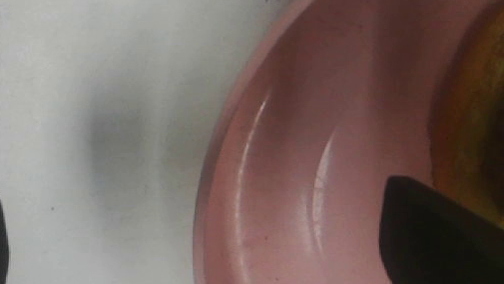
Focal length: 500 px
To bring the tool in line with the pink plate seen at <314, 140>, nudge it right.
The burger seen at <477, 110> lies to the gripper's right.
